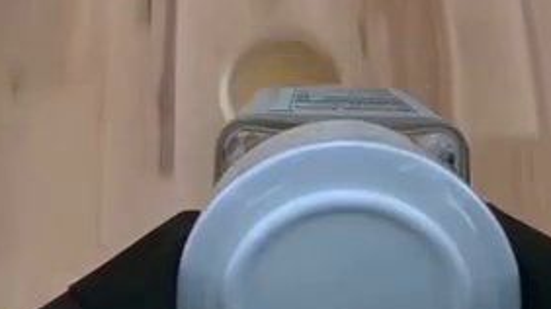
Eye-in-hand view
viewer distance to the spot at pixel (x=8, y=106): 0.396 metres
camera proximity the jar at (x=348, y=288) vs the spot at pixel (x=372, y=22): The jar at (x=348, y=288)
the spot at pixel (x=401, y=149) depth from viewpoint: 0.080 metres
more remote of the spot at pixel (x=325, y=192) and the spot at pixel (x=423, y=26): The spot at pixel (x=423, y=26)
